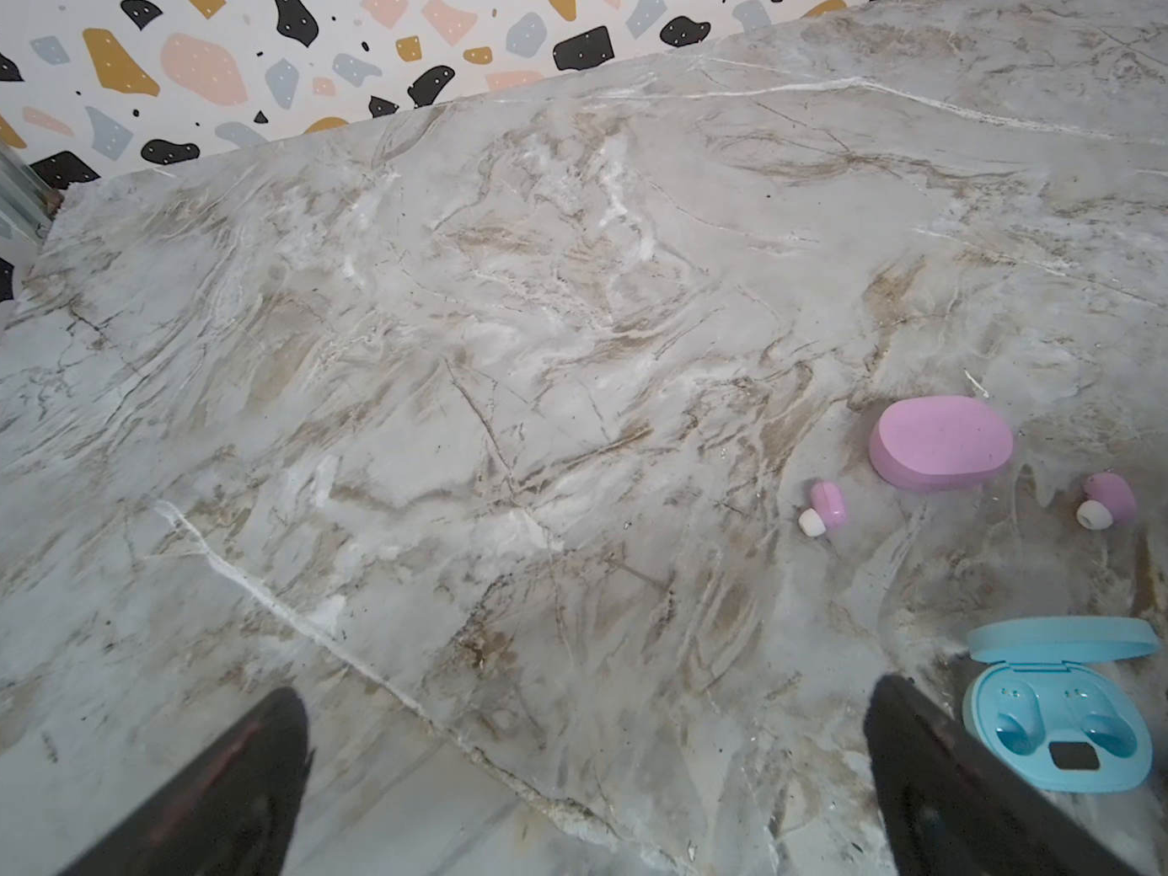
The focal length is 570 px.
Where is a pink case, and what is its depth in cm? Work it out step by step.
Location: (939, 443)
Endpoints: (938, 396), (943, 490)
Span in the image = √((943 - 938)² + (490 - 396)²) = 94 px
Real span ≈ 4.3 cm
Distance from the camera = focal length × real span / span in the image = 570 × 4.3 / 94 = 26.1 cm
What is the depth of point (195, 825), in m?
0.068
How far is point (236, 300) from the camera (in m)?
0.409
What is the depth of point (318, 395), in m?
0.355
